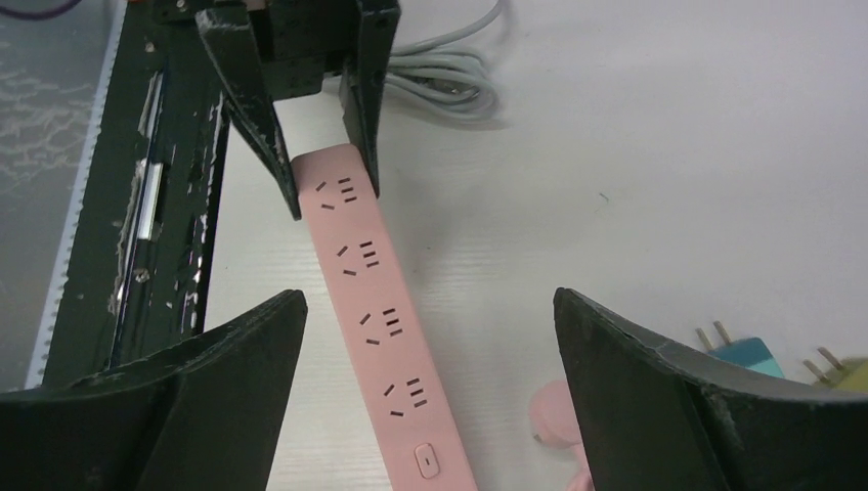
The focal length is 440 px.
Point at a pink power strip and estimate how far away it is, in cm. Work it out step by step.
Pixel: (384, 337)
Edges: (344, 337), (416, 313)
Span in pixels = sqrt((416 - 344)^2 + (337 - 313)^2) = 76 px
True span ≈ 4.2 cm
Depth = focal length * true span / span in pixels = 440 * 4.2 / 76 = 24.3 cm
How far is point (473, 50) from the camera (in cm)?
34.9
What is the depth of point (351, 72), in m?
0.247
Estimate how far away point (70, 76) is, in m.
0.425
